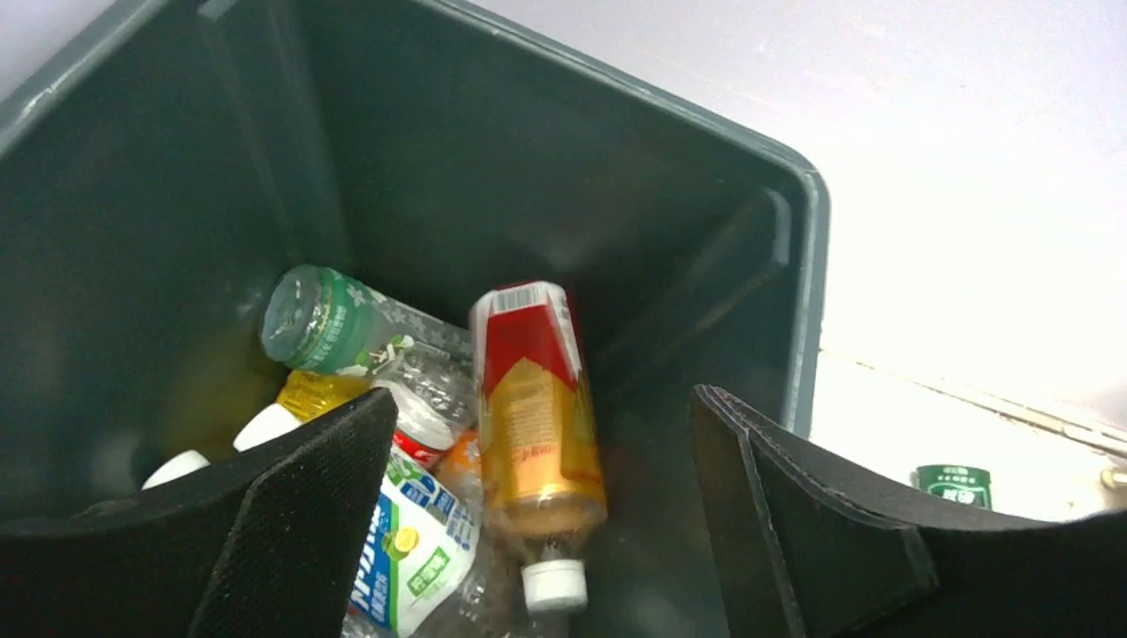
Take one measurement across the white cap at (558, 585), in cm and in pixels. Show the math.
True size ~ 3.2 cm
Edge pixels: (524, 587), (585, 584)
Apparent size = sqrt((585 - 524)**2 + (587 - 584)**2) = 61 px
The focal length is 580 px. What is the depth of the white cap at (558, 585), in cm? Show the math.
Distance from the camera = focal length * true size / apparent size = 580 * 3.2 / 61 = 30.4 cm
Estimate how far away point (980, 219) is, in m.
0.459
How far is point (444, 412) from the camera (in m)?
0.376
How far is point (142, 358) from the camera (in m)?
0.265
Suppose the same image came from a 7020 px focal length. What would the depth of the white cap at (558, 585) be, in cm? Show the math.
Distance from the camera = focal length * true size / apparent size = 7020 * 3.2 / 61 = 368.3 cm
